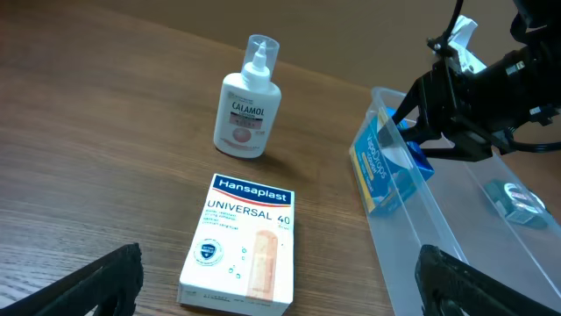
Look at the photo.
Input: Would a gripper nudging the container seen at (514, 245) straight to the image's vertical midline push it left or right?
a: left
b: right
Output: a
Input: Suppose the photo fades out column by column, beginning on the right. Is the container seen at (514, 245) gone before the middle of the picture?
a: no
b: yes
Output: b
